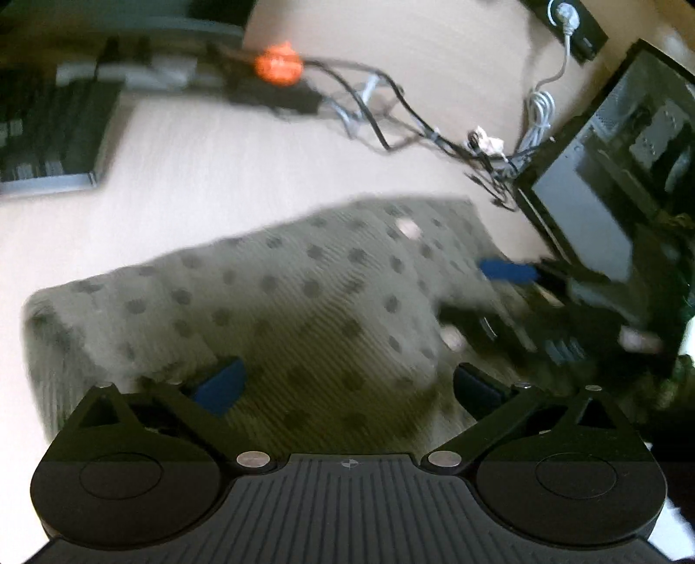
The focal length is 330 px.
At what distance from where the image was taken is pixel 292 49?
32.0 centimetres

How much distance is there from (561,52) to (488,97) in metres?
0.170

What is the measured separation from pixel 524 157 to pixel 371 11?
368mm

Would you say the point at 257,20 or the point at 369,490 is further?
the point at 257,20

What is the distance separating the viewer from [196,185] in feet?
0.710

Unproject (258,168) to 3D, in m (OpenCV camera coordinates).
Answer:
(-0.076, -0.101, 0.258)

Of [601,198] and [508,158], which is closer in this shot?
[601,198]

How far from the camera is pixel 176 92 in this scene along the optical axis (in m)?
0.277

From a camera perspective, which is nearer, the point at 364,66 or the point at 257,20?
the point at 257,20

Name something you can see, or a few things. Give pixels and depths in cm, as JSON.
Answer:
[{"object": "pale table", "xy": [243, 173], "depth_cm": 24.7}]

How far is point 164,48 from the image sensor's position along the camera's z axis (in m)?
0.254

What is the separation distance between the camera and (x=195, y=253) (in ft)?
0.593

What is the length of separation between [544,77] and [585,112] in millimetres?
90

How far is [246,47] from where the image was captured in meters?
0.303

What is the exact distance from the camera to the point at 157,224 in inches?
7.22

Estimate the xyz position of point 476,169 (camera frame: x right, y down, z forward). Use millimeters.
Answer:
(214, -193, 482)

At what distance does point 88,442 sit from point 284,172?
0.256 m

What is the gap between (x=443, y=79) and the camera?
0.386m
